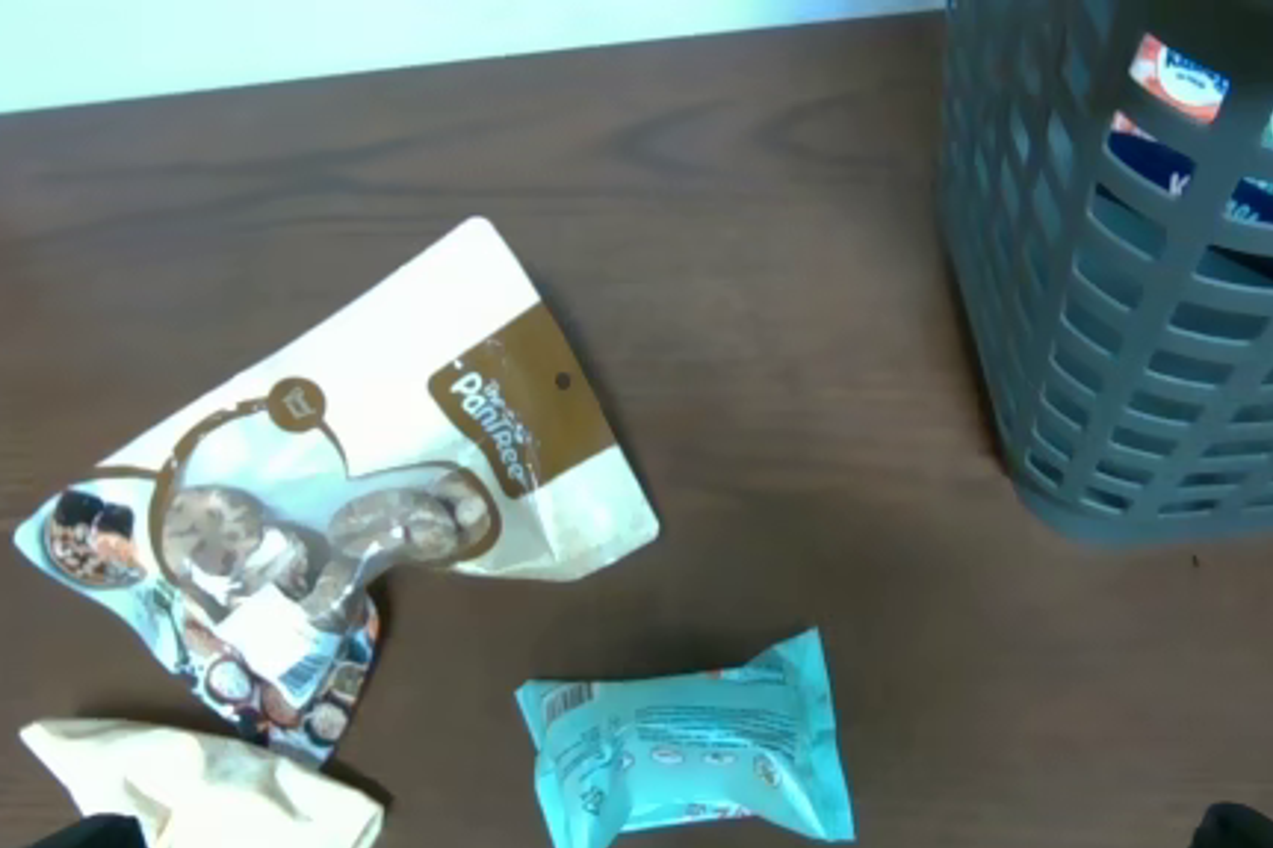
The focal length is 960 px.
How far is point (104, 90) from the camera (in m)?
0.666
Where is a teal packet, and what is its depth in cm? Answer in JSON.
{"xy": [695, 749], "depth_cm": 34.4}
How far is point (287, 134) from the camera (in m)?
0.618
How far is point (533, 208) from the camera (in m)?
0.550
